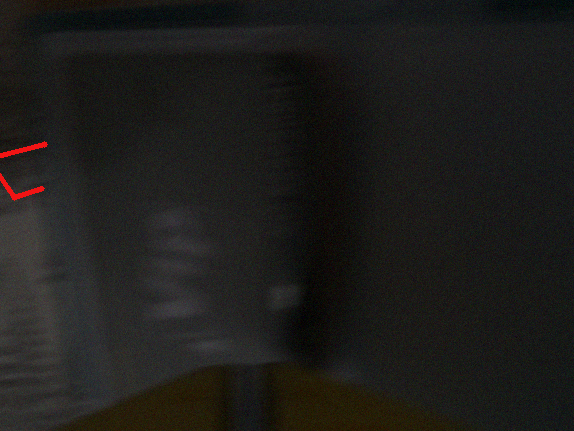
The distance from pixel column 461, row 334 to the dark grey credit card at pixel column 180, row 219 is 5 centimetres.
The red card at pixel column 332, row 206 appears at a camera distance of 9 centimetres.
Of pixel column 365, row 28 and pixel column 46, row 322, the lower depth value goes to pixel column 365, row 28.
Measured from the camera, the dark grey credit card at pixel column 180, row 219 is 10 centimetres away.
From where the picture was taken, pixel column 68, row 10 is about 12 centimetres away.
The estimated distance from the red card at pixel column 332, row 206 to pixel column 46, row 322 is 11 centimetres.
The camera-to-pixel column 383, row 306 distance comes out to 9 centimetres.
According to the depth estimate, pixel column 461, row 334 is 9 centimetres from the camera.
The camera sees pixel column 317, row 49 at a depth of 8 centimetres.
